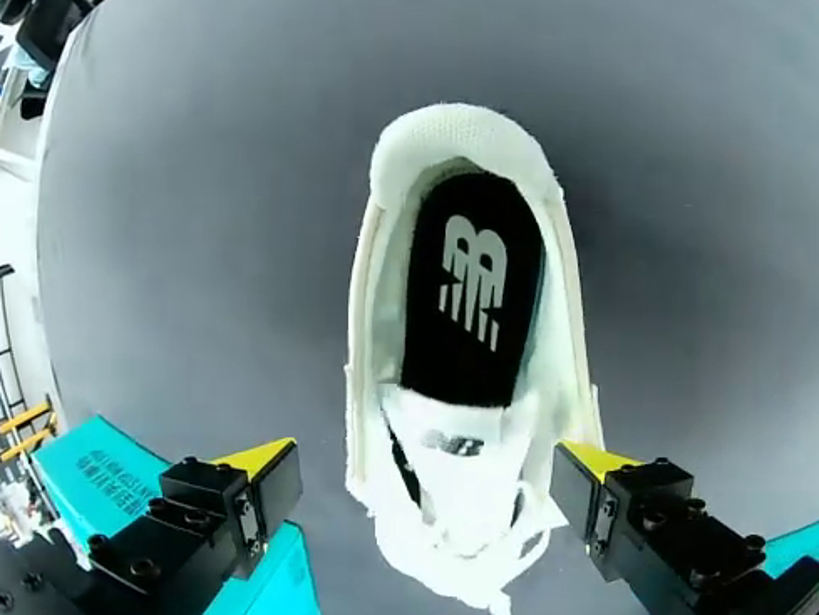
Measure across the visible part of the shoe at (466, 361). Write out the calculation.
Real size ≈ 9.1 cm
Edges: (349, 361), (587, 361)
Apparent size = 587 - 349 = 238 px
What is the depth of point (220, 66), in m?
0.193
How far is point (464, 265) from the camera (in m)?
0.156
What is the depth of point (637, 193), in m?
0.169
